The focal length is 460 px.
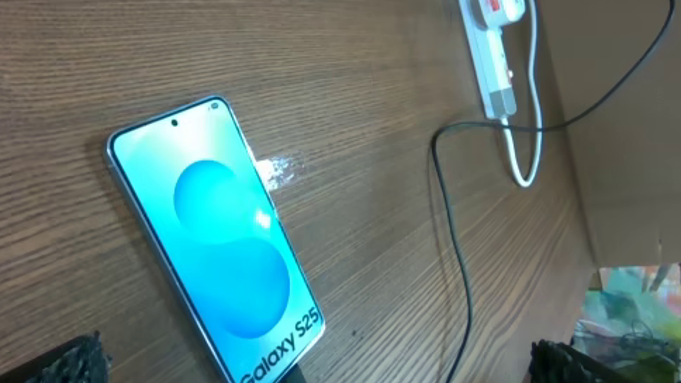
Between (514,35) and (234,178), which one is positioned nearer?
(234,178)

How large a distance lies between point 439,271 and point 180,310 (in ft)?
0.830

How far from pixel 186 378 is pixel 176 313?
0.030 metres

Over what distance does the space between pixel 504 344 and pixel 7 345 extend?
1.509 feet

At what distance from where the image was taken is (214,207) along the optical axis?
22.0 cm

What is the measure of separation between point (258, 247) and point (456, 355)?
25.1 cm

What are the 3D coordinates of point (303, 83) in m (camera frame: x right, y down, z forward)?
(-0.025, -0.070, 0.298)

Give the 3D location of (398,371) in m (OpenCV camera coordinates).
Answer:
(0.043, 0.132, 0.332)

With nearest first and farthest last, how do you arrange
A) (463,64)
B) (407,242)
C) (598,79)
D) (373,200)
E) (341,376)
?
1. (341,376)
2. (373,200)
3. (407,242)
4. (463,64)
5. (598,79)

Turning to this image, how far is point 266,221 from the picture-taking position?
9.59 inches

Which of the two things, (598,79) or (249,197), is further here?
(598,79)

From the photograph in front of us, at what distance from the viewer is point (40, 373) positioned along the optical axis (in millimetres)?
72

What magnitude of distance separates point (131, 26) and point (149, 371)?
0.512 feet

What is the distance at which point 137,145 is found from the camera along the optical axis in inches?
7.69

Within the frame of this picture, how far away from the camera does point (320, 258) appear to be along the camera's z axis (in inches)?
11.23

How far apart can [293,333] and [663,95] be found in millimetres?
783

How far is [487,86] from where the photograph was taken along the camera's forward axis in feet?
1.783

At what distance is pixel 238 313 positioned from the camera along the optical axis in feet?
0.727

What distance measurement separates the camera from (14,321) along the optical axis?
0.513 ft

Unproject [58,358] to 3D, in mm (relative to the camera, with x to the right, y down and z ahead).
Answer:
(-50, 29, 78)

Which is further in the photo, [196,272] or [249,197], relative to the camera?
[249,197]

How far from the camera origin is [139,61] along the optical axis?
0.691 feet

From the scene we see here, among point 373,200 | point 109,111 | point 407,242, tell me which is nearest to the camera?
point 109,111
